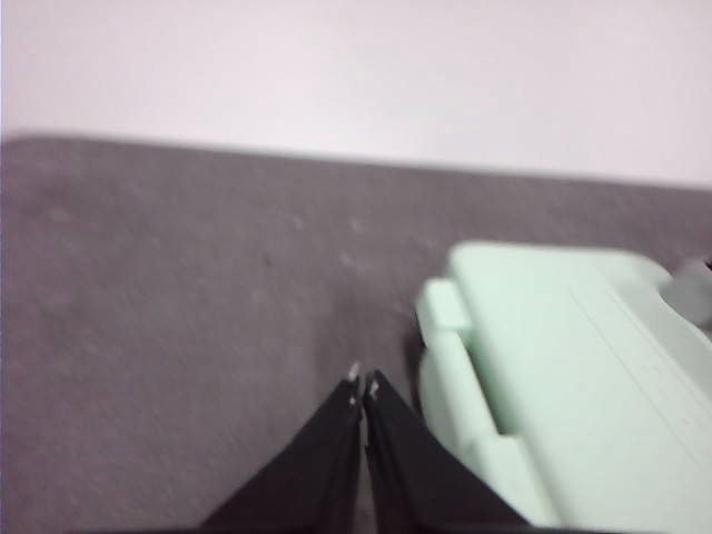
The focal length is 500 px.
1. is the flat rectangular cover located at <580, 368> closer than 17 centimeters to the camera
no
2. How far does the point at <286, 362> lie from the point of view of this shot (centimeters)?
36.8 centimeters
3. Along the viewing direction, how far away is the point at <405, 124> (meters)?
0.702 meters
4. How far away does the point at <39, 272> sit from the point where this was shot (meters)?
0.420 meters
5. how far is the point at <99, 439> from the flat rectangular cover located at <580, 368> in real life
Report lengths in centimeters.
27.2 centimeters
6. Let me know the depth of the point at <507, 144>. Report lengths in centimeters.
73.2 centimeters
